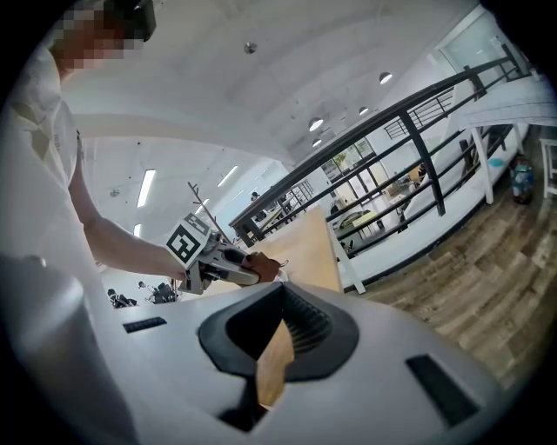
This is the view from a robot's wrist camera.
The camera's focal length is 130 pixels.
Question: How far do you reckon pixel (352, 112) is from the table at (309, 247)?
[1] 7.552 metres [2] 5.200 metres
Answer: [1]

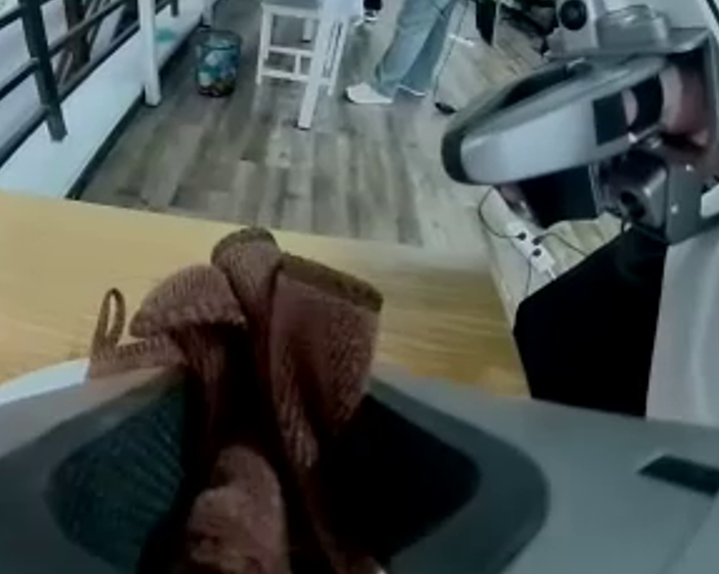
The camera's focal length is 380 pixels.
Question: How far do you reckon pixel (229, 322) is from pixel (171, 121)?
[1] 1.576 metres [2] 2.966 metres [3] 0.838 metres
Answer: [1]

